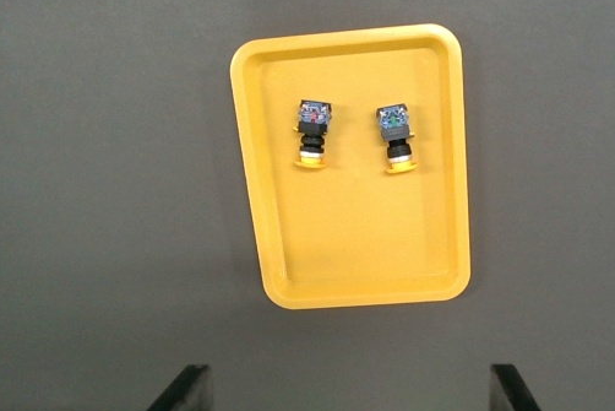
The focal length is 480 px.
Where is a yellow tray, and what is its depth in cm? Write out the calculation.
Position in the image: (352, 233)
Endpoints: (343, 33), (363, 303)
Size in pixels = sqrt((363 - 343)^2 + (303 - 33)^2) = 271 px
Physical size ≈ 33.1 cm
Distance from the camera = focal length * physical size / size in pixels = 480 * 33.1 / 271 = 58.6 cm
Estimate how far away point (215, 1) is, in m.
0.56
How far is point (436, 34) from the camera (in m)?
0.53
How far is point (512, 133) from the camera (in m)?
0.58
